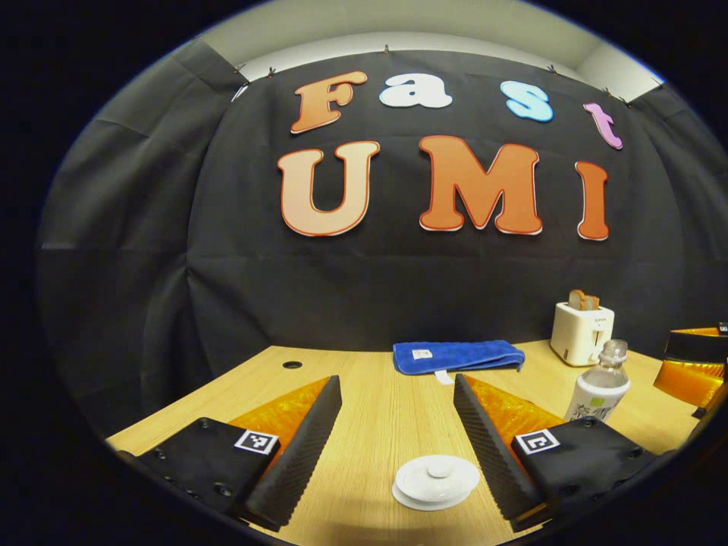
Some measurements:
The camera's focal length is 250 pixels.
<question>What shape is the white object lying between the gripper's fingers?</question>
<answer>It is round, with a small knob in the middle.</answer>
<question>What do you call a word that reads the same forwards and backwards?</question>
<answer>A palindrome</answer>
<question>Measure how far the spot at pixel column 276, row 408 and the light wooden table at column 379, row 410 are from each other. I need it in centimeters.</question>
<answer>Around 36.5 centimetres.</answer>
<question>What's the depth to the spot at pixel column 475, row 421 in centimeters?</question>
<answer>Approximately 9.2 centimetres.</answer>
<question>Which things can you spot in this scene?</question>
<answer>There is a wooden table with a blue cloth, a toaster with bread, a clear bottle, a white lid-like object and gripper fingers, with big letters on a black curtain behind.</answer>
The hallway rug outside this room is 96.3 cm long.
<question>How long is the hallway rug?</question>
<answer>The hallway rug is 96.3 cm long.</answer>
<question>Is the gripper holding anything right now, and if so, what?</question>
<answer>Nothing, it's empty.</answer>
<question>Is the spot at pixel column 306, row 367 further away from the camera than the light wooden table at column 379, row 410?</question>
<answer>Yes.</answer>
